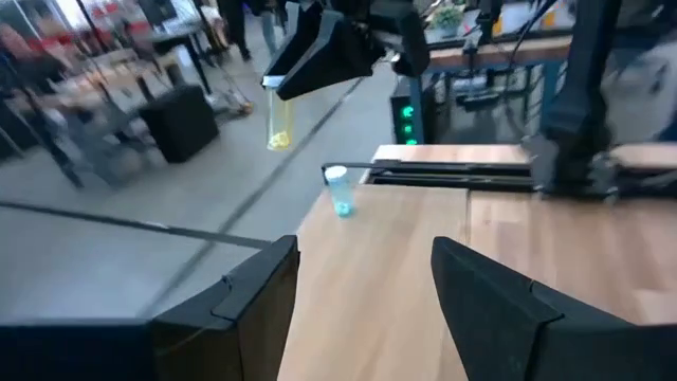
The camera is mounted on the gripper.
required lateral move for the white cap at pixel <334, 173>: Left.
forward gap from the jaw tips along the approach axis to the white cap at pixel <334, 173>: 30 centimeters.
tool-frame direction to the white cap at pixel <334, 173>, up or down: Down.
